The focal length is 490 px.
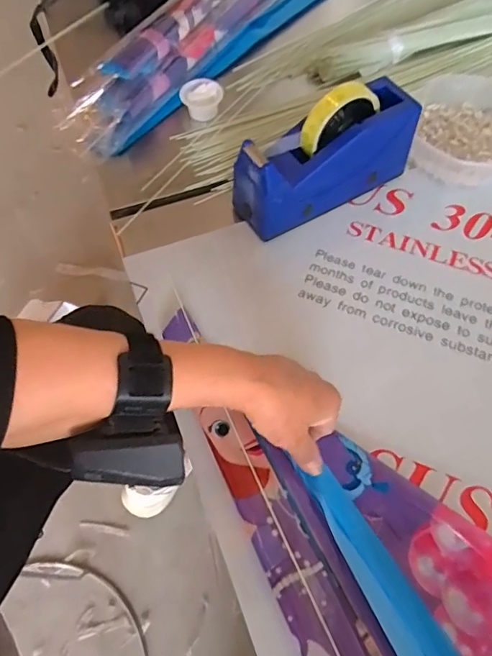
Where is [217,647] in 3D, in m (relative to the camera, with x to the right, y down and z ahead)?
(-0.043, 0.479, 0.735)

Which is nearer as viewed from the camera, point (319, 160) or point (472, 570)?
point (472, 570)

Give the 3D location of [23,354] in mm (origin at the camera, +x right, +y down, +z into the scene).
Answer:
(-125, 15, 275)

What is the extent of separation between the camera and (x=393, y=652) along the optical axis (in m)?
0.366

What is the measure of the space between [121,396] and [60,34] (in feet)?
2.221

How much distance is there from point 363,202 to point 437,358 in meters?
0.207

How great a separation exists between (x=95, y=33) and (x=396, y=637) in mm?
860

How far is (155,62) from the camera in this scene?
1.998ft

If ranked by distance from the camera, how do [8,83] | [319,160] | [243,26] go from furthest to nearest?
[8,83] → [243,26] → [319,160]

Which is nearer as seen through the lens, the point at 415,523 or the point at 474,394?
the point at 415,523

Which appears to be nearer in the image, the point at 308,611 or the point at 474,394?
the point at 308,611

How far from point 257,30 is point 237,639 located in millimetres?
905

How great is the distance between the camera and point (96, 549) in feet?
2.610

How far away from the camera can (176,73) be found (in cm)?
63.1

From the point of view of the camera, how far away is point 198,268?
52.6 centimetres

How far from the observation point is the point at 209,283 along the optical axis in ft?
1.696

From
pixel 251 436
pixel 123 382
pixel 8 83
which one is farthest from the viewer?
pixel 8 83

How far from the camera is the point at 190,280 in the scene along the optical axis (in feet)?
1.691

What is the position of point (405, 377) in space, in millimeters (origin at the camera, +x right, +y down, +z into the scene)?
(152, 47, 466)

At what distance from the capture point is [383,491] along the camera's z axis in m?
0.407

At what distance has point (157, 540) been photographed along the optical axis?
0.802 metres

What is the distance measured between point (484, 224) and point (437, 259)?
0.080m

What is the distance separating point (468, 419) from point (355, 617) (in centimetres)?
19.6
